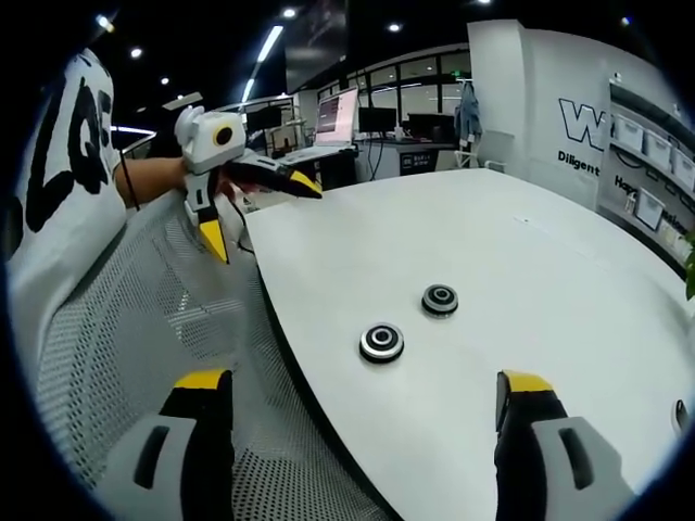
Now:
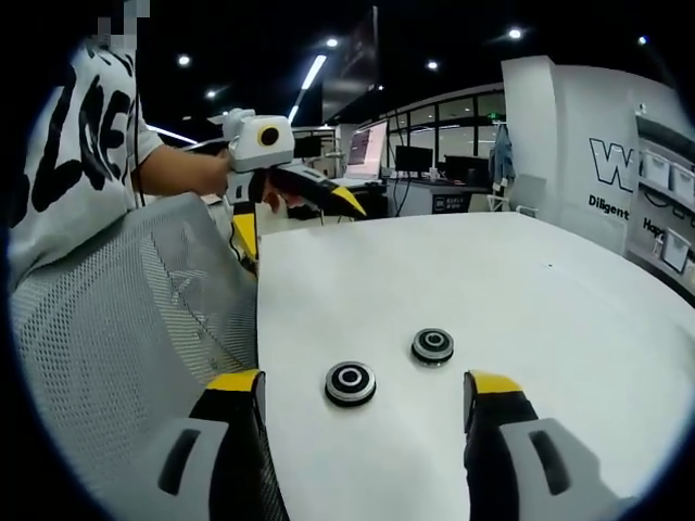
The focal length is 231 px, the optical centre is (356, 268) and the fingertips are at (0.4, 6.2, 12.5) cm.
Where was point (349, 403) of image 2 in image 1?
[384, 360]
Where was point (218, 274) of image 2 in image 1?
[215, 264]
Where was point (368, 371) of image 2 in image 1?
[396, 330]
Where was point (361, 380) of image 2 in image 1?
[391, 338]
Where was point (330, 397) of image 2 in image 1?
[366, 356]
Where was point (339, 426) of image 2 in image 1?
[378, 382]
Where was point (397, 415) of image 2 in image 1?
[426, 369]
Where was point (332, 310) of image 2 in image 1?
[341, 278]
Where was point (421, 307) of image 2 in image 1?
[420, 265]
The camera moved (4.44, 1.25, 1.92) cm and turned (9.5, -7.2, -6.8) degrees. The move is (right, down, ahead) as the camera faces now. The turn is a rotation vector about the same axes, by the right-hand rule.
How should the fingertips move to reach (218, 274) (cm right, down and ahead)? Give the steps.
In image 1: (215, 264)
Lens distortion: too large to triangulate
Depth: about 27.0 cm
Right of the camera: about -18.4 cm
Down from the camera: about 0.8 cm
From the fingertips = (right, down, depth) - fingertips = (-18.4, 0.8, 27.0) - (0.4, 6.2, 12.5) = (-18.8, -5.4, 14.5) cm
Would the fingertips close on that exact spot? no
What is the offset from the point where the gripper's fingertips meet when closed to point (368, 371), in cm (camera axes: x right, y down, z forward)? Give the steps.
In image 1: (396, 330)
Lens distortion: small
Without the rotation = (396, 330) rotated by (-9.5, 7.2, 6.8) degrees = (419, 383)
Parallax in x = 419 - 368 = 51 px
Pixels from centre = 419 - 356 = 63 px
Depth = (focal length * move right - pixels from centre * move ahead) / parallax = (231 * 4.44 - 63 * 1.92) / 51 = (1025.64 - 120.96) / 51 = 904.68 / 51 = 17.7 cm
Right of the camera: about 1.0 cm
Down from the camera: about 8.6 cm
From the fingertips = (right, down, depth) - fingertips = (1.0, 8.6, 17.7) - (0.4, 6.2, 12.5) = (0.6, 2.4, 5.2) cm
Would the fingertips close on that exact spot? no
